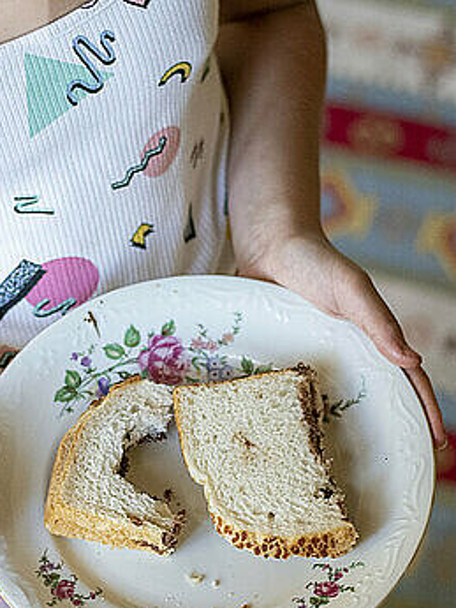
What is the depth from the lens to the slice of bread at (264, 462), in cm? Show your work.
Opposite edges: (240, 377), (288, 559)
Actual size parallel to the image plane ~ 15.3 cm
Size in the image = sqrt((288 - 240)**2 + (559 - 377)**2) = 188 px
Focal length ~ 1100 px
Distance = focal length * actual size / size in the image = 1100 * 15.3 / 188 = 89.5 cm
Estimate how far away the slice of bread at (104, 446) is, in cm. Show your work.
Opposite edges: (133, 378), (133, 549)
Actual size parallel to the image plane ~ 13.4 cm
Size in the image = 549 - 378 = 171 px
Distance = focal length * actual size / size in the image = 1100 * 13.4 / 171 = 86.2 cm
